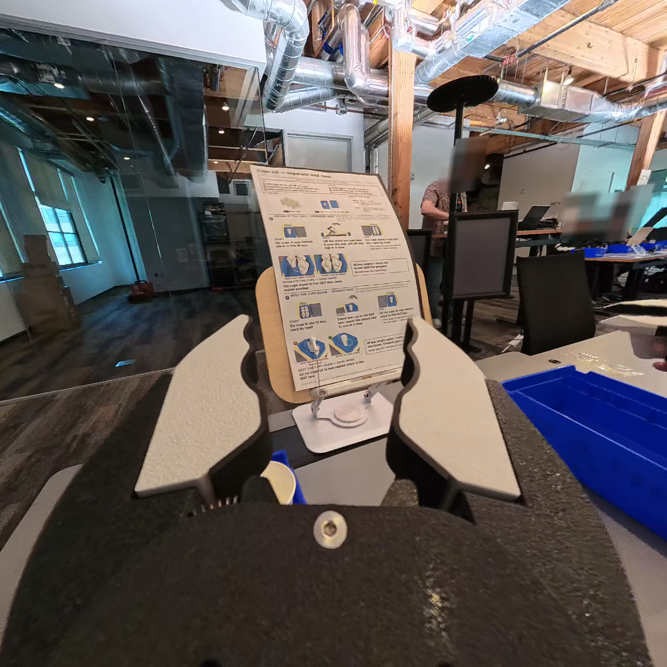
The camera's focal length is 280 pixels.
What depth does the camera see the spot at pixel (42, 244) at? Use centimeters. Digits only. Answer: 383.0
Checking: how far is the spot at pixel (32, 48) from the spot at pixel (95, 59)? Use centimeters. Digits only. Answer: 42.6
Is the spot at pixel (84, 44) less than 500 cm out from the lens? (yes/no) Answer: yes
